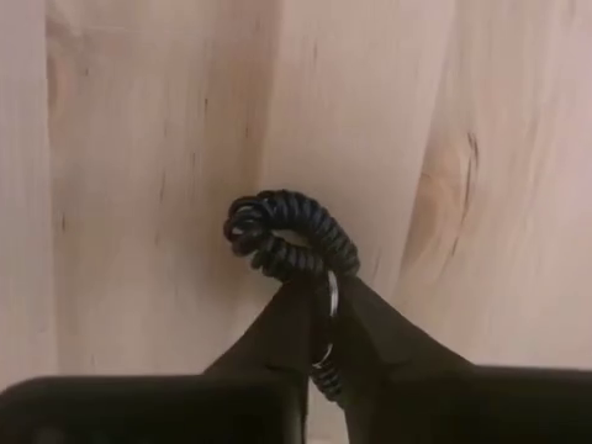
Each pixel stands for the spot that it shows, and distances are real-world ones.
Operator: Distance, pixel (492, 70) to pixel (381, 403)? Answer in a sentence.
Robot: Taking depth into account, pixel (492, 70) and pixel (381, 403) are 8.5 centimeters apart.
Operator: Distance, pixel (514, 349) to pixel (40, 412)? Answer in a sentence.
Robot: Taking depth into account, pixel (514, 349) and pixel (40, 412) are 14.9 centimeters apart.
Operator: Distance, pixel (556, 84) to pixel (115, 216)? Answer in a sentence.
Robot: Taking depth into account, pixel (556, 84) and pixel (115, 216) are 12.3 centimeters apart.
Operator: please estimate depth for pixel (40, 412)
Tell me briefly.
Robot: The z-distance from the camera to pixel (40, 412) is 3.3 centimeters.
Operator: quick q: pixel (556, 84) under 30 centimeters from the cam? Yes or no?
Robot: yes
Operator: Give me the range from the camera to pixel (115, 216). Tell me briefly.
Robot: Pixel (115, 216) appears at a camera distance of 11.0 centimeters.
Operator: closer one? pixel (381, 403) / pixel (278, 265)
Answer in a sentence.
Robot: Between pixel (381, 403) and pixel (278, 265), the one that comes first in depth is pixel (381, 403).
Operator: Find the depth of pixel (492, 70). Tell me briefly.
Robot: The range from the camera to pixel (492, 70) is 10.2 centimeters.
